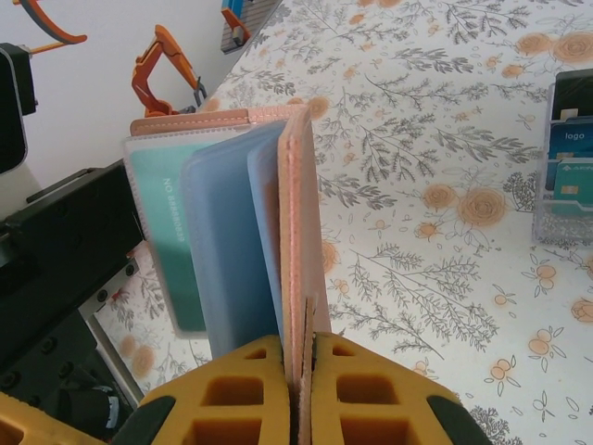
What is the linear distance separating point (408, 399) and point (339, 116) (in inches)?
17.78

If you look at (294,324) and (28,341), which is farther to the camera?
(28,341)

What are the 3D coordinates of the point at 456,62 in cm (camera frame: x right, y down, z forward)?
(18.7, -18.7, 42.7)

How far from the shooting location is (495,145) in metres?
0.364

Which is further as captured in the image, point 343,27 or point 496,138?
point 343,27

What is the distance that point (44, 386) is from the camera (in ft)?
0.469

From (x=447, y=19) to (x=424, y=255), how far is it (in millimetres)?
315

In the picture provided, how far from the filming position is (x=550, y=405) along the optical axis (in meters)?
0.264

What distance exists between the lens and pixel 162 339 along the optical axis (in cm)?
46.5

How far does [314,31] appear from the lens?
579mm

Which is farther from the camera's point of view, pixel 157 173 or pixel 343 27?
pixel 343 27

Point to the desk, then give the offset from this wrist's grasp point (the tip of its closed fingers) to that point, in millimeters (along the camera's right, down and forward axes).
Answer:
[445, 139], offset (159, -123, 299)

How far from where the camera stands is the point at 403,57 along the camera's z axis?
46.9cm

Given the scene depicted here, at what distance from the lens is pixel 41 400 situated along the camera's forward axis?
0.142 m

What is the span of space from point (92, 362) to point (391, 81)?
0.553 m

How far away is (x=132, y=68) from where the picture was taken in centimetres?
61.4

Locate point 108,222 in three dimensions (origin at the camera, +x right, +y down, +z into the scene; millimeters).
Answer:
(-86, 0, 166)

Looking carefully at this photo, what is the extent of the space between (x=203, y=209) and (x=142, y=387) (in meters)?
0.451
